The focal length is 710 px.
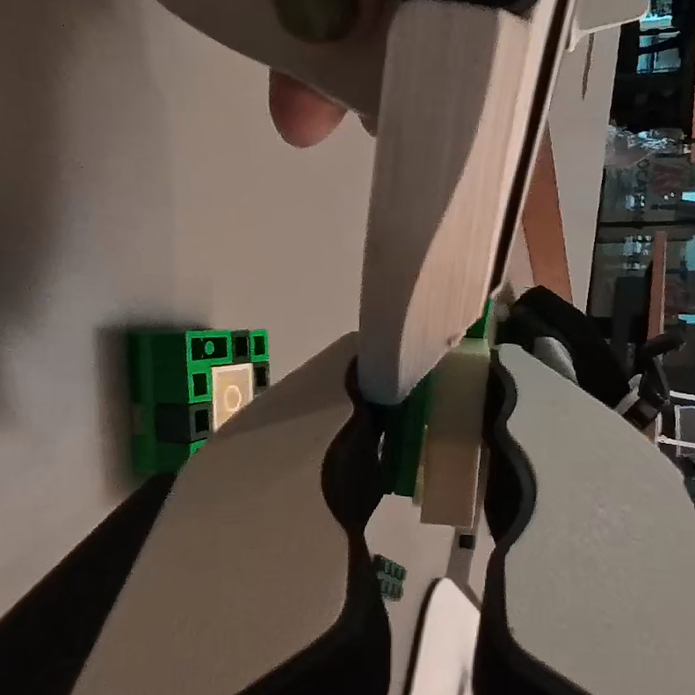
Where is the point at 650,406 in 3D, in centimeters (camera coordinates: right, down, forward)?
(20.4, 4.1, 44.3)

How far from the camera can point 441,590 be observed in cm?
36.7

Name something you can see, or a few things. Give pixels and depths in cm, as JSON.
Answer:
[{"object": "green plate", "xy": [406, 439], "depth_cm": 11.5}, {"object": "tan tile", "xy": [452, 467], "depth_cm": 11.4}]

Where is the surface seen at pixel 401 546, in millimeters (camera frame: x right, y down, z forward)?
(28, 94, 321)

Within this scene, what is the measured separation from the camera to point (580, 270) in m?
0.644

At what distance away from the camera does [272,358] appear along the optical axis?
8.73 inches

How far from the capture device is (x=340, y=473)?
0.316ft

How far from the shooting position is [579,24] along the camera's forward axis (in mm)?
452

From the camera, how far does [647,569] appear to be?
7.4 centimetres

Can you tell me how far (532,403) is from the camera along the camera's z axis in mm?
106

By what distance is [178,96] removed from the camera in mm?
182
